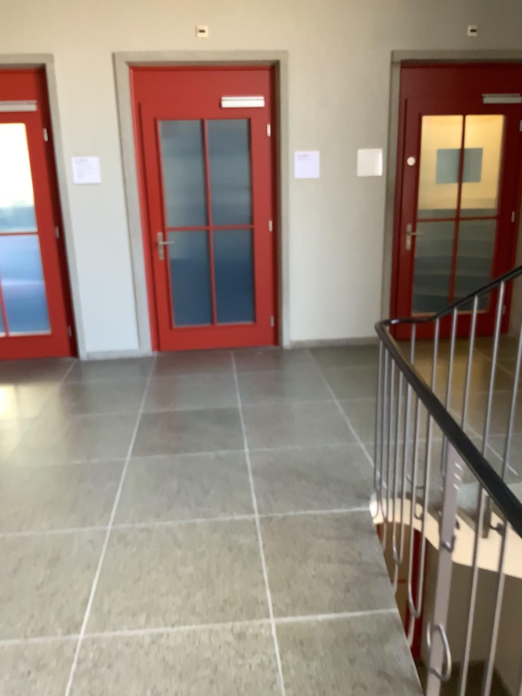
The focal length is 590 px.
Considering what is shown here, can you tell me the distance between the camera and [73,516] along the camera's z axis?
9.21ft

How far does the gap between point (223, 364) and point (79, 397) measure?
48.5 inches

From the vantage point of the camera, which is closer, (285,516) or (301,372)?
(285,516)

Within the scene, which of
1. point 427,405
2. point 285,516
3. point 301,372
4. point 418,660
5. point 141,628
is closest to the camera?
point 427,405

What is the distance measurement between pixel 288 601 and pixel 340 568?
29 cm

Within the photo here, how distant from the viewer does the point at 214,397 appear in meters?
4.27

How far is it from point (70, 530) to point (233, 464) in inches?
37.2

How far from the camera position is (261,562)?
8.07 feet

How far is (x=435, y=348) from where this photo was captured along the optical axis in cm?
325

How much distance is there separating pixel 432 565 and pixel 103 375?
139 inches

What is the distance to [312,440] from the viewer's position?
140 inches

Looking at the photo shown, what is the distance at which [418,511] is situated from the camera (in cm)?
203

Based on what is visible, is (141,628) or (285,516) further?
(285,516)

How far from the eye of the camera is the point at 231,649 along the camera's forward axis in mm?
2027

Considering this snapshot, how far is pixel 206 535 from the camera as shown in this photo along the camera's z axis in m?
2.65

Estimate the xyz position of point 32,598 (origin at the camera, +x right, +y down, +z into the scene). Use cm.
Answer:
(-88, 100, 229)

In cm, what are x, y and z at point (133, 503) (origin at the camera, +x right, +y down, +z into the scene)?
(-63, 80, 291)

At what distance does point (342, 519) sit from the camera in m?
2.76

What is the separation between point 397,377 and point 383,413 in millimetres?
156

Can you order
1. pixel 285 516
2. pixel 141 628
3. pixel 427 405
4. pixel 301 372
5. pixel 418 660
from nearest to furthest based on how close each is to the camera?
pixel 427 405 < pixel 418 660 < pixel 141 628 < pixel 285 516 < pixel 301 372

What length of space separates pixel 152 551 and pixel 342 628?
89 centimetres

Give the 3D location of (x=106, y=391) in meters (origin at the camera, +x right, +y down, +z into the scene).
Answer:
(-1.15, 0.38, 4.41)
